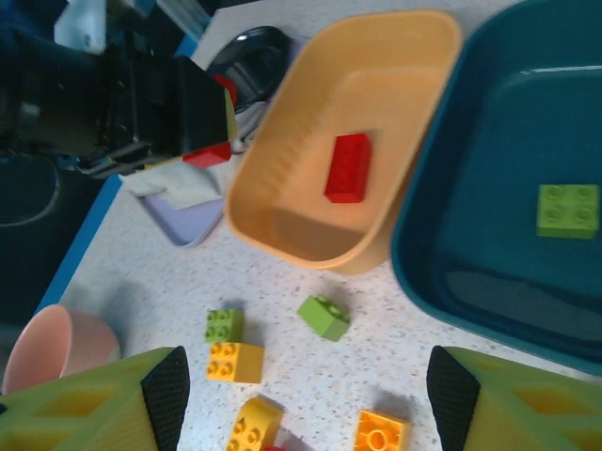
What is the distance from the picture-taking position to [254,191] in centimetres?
36.8

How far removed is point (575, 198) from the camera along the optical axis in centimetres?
24.1

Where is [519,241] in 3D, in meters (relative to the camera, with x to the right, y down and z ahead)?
(0.158, 0.009, 0.266)

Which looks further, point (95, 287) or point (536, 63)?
point (95, 287)

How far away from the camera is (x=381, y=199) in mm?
336

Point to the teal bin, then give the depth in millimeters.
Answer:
(489, 141), 305 millimeters

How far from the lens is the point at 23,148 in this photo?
0.178 metres

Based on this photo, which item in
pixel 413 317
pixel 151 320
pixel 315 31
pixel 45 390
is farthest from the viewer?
pixel 315 31

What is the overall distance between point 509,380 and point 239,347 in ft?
0.883

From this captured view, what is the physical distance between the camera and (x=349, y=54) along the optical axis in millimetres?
383

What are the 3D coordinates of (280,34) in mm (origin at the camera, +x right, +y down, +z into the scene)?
(-28, -256, 480)

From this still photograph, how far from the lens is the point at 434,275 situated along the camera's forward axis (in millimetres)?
286

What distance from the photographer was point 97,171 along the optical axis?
22.8 cm

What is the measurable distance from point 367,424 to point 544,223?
0.183 meters

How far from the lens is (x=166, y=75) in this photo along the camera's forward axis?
0.212m

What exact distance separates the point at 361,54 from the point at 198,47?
375 mm

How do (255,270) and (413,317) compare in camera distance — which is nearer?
(413,317)

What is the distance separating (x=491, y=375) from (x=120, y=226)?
1.846 feet
